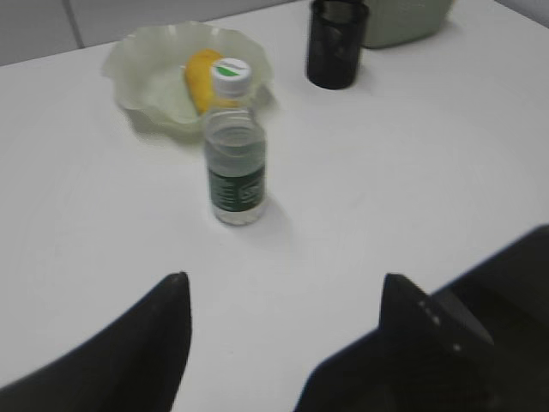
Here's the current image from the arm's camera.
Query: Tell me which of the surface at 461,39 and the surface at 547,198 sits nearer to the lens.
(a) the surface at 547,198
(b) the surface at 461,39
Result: a
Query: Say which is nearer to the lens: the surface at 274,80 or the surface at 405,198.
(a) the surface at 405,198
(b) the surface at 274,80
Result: a
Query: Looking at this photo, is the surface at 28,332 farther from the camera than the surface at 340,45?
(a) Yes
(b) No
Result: b
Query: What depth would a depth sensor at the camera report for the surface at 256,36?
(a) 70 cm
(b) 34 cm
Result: a
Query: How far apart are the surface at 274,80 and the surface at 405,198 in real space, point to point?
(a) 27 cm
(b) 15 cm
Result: a
